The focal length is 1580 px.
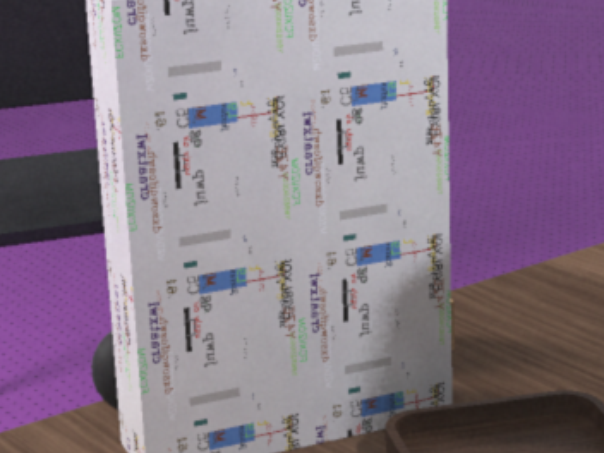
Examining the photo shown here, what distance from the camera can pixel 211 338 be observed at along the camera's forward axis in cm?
90.8

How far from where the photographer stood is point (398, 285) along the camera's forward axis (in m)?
0.944

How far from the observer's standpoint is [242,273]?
35.56 inches

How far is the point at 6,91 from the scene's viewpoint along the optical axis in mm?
2822

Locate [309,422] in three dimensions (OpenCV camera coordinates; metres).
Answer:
(0.005, 0.117, 0.948)

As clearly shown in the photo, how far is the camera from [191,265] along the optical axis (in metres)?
0.890

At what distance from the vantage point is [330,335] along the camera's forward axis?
3.072 feet

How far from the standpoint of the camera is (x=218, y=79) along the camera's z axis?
2.835ft

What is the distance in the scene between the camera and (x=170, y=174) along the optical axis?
86.9cm

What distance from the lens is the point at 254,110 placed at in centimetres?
87.7

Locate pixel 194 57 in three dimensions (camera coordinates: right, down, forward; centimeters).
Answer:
(-5.8, -9.2, 85.5)
